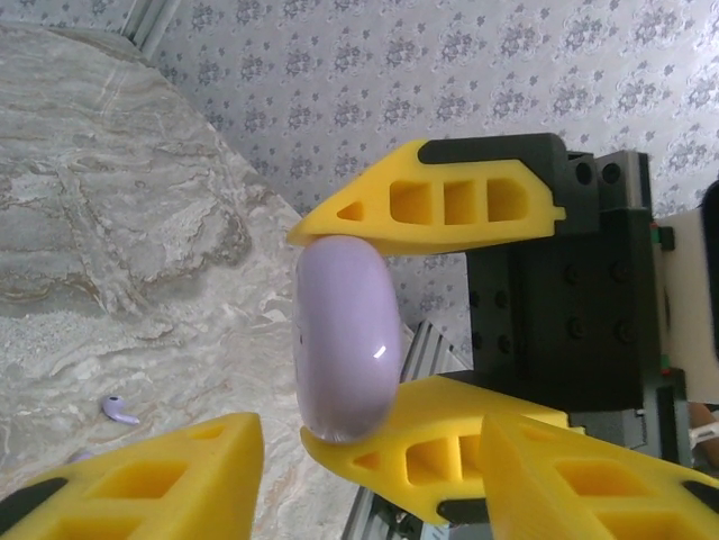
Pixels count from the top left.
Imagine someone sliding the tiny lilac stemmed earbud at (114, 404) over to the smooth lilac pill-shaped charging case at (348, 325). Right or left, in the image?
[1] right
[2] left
1
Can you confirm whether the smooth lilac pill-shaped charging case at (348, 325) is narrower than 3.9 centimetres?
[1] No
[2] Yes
2
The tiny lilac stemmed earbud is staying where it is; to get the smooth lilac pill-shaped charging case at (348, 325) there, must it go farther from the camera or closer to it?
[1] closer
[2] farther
2
